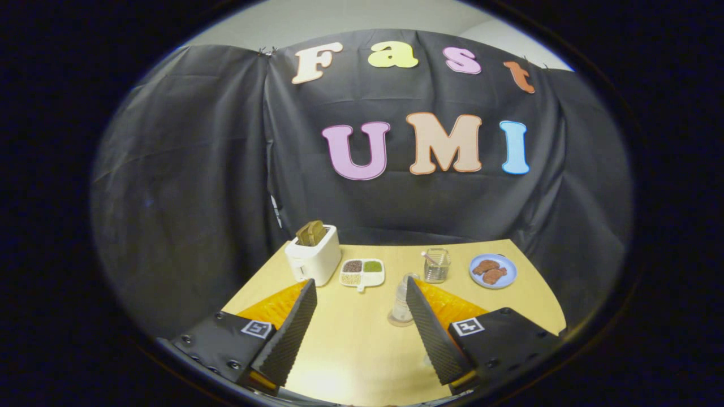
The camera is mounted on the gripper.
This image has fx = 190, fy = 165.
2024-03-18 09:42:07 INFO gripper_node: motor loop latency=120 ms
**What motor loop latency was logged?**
120 ms

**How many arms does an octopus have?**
Eight arms

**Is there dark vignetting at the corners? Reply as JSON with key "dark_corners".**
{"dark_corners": true}

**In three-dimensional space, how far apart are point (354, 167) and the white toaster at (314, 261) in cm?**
52.4 centimetres.

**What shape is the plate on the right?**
The plate is round.

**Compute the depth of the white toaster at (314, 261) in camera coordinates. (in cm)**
50.8 centimetres.

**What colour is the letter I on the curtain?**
Light blue

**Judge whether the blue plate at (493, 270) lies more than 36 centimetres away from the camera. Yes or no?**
Yes.

